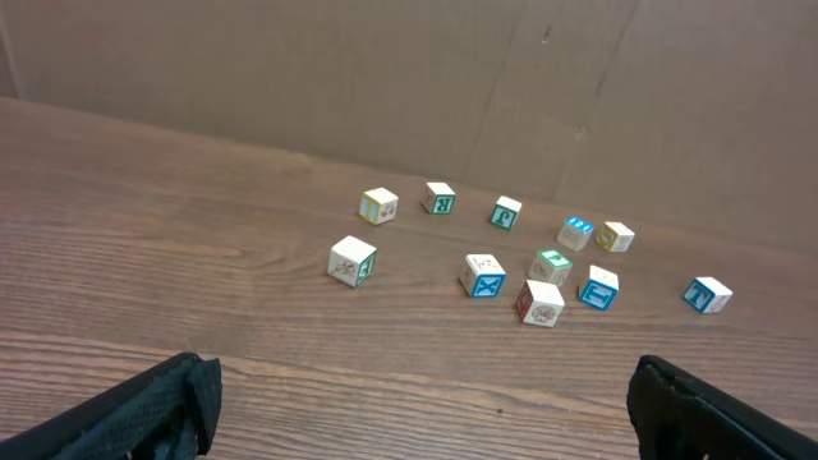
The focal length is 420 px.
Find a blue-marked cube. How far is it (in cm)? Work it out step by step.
Position in the image: (601, 289)
Endpoints: (590, 305), (608, 271)
Size in the image = √((608 − 590)² + (305 − 271)²) = 38 px
Real size ≈ 4.1 cm
Depth = focal length × real size / size in the image = 420 × 4.1 / 38 = 45.3 cm
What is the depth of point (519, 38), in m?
0.541
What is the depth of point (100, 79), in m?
0.565
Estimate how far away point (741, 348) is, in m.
0.432
